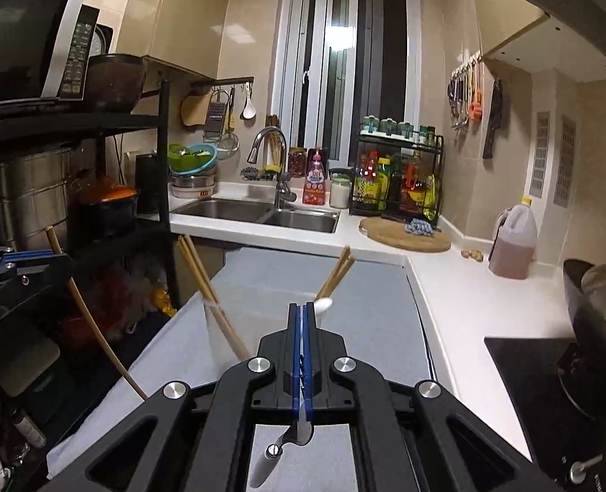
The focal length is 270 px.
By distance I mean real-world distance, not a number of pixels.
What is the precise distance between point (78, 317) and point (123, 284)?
0.698 ft

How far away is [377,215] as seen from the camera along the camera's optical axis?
1.156 metres

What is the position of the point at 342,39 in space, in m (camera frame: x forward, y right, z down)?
(1.135, 0.214, -1.109)

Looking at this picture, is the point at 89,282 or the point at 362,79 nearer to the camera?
the point at 89,282

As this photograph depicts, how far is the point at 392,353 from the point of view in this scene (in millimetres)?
440

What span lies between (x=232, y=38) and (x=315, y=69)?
50.2 cm

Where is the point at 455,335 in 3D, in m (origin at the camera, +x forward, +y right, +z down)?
(0.411, 0.274, 0.161)

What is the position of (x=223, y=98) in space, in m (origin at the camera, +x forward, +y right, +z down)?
(1.256, -0.422, -0.793)

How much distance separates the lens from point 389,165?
3.763ft

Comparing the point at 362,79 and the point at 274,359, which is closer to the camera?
the point at 274,359

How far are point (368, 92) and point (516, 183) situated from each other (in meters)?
0.862

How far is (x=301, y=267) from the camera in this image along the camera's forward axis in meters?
0.748

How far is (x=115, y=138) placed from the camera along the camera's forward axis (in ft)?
2.728

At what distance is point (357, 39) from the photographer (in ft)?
3.656

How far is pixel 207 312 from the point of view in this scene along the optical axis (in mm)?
325

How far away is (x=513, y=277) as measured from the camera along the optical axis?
64.4cm

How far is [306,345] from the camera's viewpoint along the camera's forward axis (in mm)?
94

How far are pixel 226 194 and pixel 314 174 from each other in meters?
0.478

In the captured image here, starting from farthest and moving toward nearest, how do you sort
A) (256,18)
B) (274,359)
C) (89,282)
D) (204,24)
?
(256,18)
(204,24)
(89,282)
(274,359)

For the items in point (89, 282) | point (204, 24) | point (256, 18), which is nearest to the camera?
point (89, 282)

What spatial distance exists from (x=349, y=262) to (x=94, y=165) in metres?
1.082

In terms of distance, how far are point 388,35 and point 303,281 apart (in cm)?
134.0

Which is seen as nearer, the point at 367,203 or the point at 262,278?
the point at 262,278
